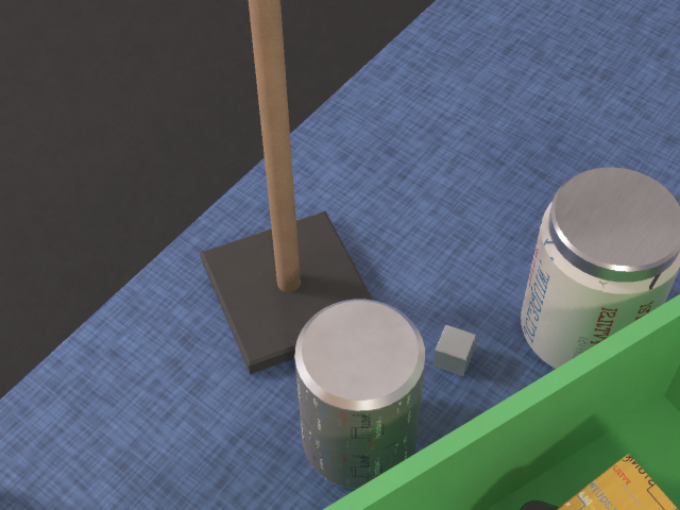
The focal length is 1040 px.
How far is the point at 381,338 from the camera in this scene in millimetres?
594

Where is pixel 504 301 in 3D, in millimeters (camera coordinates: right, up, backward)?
(117, -33, -741)

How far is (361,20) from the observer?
6.156 ft

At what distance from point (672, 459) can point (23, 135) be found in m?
1.32

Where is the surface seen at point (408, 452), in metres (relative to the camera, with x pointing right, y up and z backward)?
(0.042, -0.122, -0.645)

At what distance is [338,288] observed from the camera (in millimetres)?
731

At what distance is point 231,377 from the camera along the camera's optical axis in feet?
2.32

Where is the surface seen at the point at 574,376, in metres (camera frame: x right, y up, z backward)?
(0.127, -0.066, -0.566)

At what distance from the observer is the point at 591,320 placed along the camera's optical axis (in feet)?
2.11

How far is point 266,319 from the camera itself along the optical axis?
71.6 centimetres

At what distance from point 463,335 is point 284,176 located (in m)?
0.17

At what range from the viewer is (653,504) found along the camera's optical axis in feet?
1.80

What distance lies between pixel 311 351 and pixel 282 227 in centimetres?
11.1

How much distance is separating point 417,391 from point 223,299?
19.0cm

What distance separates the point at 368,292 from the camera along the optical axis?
73.0 cm

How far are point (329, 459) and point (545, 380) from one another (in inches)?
5.71

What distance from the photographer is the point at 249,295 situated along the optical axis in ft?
2.39

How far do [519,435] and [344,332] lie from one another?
113 millimetres
